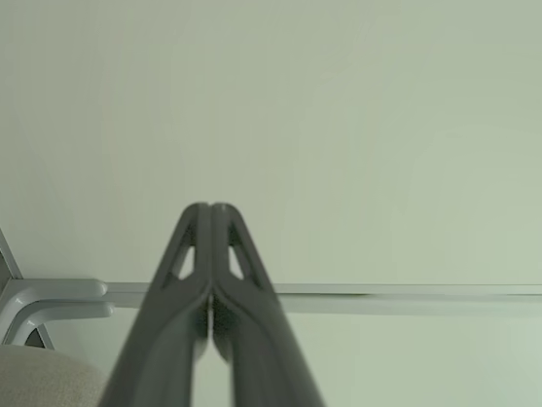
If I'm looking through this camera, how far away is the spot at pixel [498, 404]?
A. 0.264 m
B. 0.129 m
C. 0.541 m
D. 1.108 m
D

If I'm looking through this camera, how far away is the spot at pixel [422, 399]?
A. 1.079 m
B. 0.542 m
A

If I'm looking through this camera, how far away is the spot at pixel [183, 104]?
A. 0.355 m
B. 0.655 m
B

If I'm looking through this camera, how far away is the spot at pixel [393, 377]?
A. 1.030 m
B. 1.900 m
A

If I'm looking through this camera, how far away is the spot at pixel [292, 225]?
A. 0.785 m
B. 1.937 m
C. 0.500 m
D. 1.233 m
A

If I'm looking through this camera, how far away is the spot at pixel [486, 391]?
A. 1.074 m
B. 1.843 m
A

